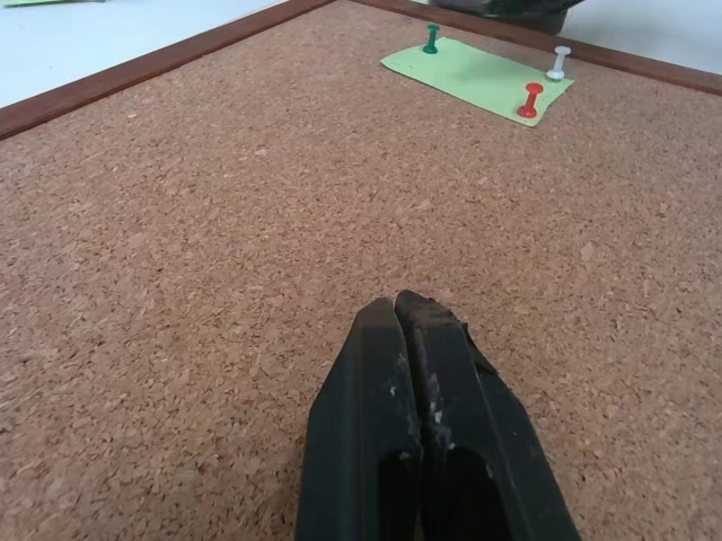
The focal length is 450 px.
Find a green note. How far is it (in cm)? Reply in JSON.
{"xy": [485, 79], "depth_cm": 19.5}
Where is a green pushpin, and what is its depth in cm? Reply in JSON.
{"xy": [430, 47], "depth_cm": 20.9}
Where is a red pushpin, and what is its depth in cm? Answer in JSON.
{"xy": [527, 112], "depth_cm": 17.8}
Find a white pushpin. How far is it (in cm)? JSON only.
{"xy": [555, 73], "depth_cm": 19.7}
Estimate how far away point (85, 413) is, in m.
0.094
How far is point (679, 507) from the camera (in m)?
0.084
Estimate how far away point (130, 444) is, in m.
0.090
